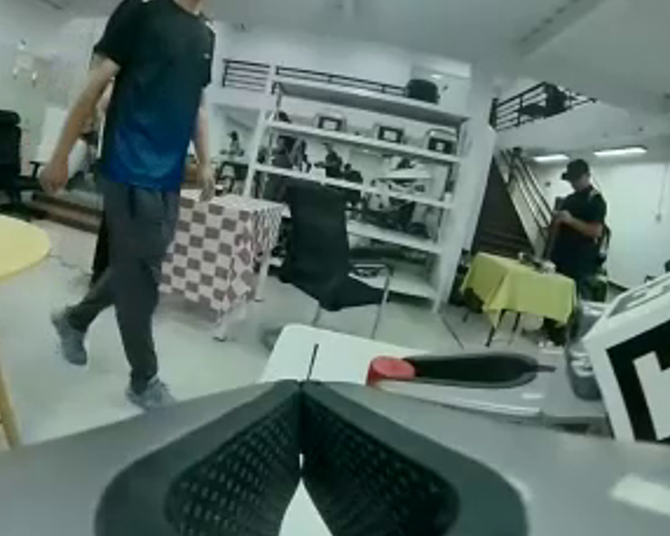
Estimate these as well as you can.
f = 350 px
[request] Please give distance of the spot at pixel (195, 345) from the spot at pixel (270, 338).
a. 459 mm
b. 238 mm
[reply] a
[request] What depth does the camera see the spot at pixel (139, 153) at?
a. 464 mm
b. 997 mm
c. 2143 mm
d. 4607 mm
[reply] b
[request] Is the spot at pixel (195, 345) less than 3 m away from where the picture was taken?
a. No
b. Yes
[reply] b
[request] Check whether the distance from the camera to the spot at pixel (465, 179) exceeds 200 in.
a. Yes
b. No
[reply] b
